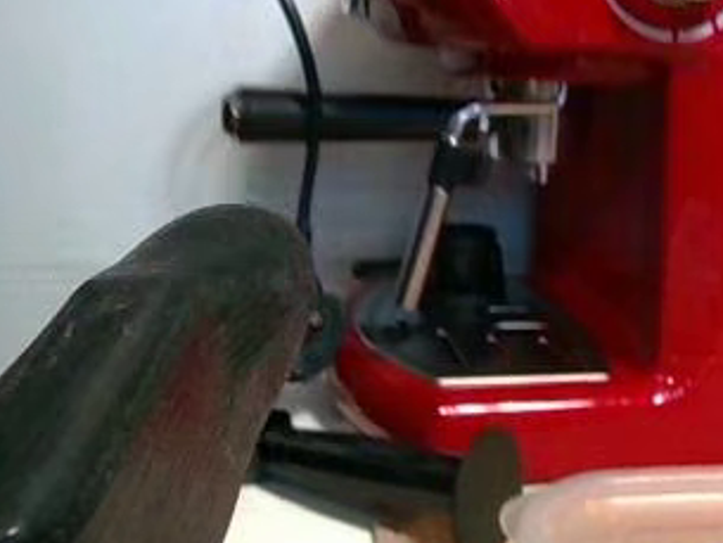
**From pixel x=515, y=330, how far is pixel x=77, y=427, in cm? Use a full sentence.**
Going straight from pixel x=515, y=330 to pixel x=77, y=427 covers 45.7 cm.

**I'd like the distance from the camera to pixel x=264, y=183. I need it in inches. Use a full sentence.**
The range from the camera to pixel x=264, y=183 is 23.5 in.

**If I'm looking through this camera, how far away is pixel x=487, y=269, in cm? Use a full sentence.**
The depth of pixel x=487, y=269 is 55.0 cm.

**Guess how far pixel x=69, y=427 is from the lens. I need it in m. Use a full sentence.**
From where the picture was taken, pixel x=69, y=427 is about 0.066 m away.

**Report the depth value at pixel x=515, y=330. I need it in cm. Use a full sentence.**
Pixel x=515, y=330 lies at roughly 51.1 cm from the camera.

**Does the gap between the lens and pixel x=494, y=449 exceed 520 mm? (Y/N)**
N.

